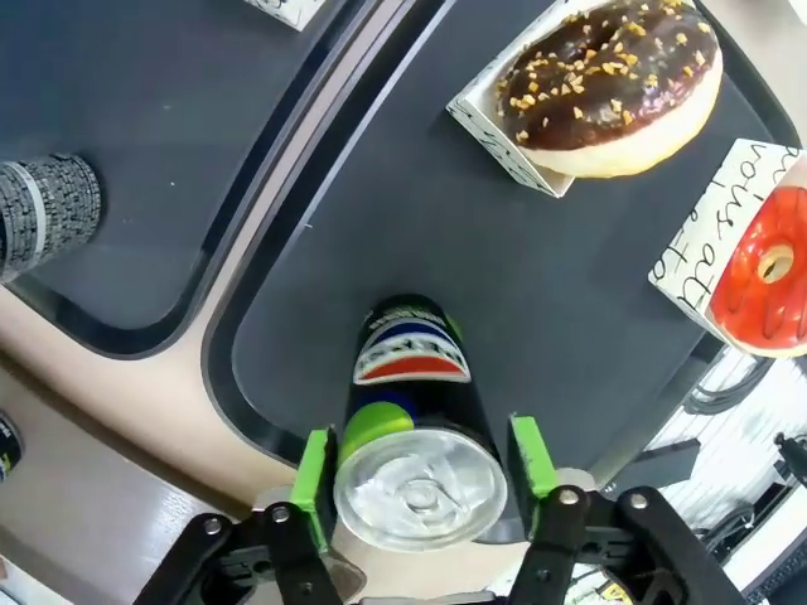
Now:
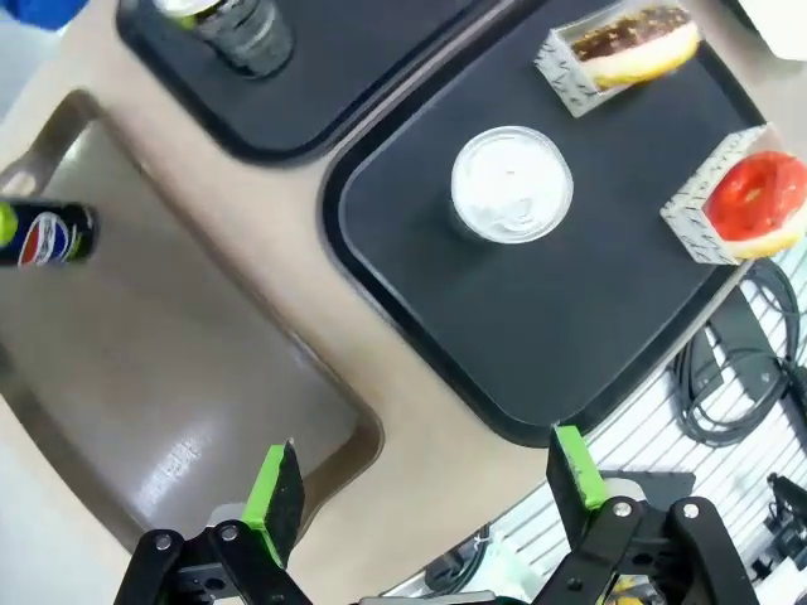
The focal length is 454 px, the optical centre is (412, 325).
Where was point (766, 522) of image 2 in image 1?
[775, 463]
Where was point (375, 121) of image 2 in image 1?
[241, 262]
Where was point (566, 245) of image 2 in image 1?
[528, 350]
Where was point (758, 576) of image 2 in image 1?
[772, 504]
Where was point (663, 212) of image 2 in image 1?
[653, 280]
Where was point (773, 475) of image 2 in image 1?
[778, 436]
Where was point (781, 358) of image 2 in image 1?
hidden
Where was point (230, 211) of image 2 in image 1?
[127, 396]
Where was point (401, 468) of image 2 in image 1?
[394, 569]
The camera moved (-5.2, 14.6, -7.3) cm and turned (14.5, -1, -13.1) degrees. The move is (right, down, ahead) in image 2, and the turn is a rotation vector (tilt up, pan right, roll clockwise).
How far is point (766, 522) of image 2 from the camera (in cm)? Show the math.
In image 1: (775, 463)
Lens distortion: too large to triangulate
Depth by eye ≈ 46.6 cm
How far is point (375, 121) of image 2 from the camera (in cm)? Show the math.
In image 1: (241, 262)
Lens distortion: too large to triangulate
Depth by eye ≈ 29.3 cm
